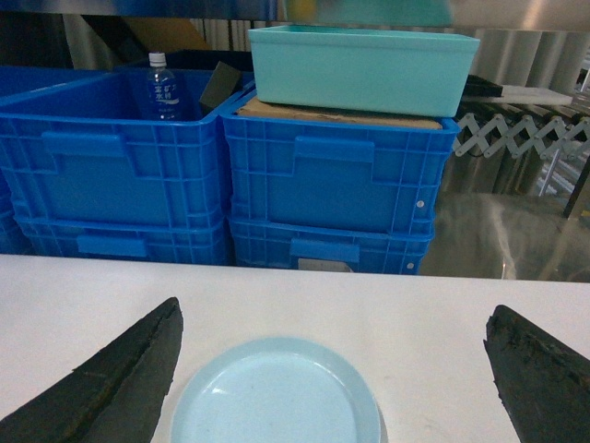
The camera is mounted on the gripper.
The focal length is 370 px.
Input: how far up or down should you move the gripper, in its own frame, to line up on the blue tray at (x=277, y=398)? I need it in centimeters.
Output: Down 25.0 centimeters
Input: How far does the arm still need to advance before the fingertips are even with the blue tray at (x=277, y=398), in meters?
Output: 0.152 meters
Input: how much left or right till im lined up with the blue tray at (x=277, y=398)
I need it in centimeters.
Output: Left 3.5 centimeters
